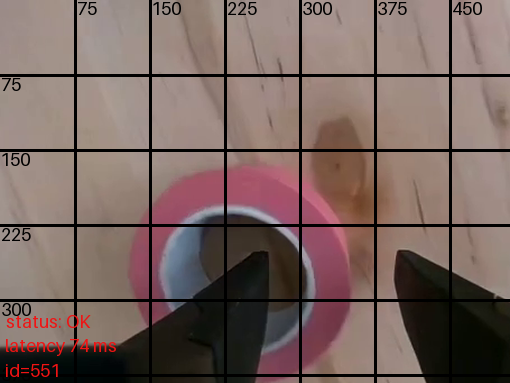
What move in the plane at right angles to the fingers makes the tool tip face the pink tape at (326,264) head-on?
0.1 in left / 0.2 in up
